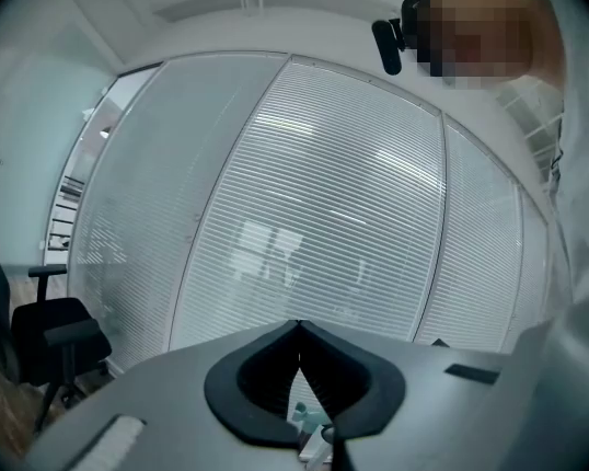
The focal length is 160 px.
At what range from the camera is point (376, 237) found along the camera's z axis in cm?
67.3

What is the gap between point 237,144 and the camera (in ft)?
2.337

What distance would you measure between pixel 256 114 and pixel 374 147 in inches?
24.49

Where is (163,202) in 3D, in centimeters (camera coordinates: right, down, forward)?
(-63.0, -16.6, 66.7)

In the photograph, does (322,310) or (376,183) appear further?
(376,183)

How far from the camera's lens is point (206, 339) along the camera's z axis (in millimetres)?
611

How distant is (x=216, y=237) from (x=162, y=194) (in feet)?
1.233

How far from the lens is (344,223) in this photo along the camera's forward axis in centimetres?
67.8

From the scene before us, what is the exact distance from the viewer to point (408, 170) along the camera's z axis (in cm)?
71.5

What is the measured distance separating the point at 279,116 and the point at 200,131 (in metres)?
0.418

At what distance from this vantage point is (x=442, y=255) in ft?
2.161

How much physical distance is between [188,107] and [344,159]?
0.945 m

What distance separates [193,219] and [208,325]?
47.5 centimetres

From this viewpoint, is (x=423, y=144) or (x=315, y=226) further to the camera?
(x=423, y=144)

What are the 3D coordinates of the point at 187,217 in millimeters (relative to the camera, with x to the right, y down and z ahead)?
(-475, -83, 658)

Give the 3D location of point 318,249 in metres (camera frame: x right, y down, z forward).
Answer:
(0.096, 0.056, 0.664)

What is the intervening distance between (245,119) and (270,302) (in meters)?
0.883

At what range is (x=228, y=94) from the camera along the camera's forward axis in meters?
0.750

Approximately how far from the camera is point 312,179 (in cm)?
69.9

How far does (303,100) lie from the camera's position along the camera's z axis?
0.754m
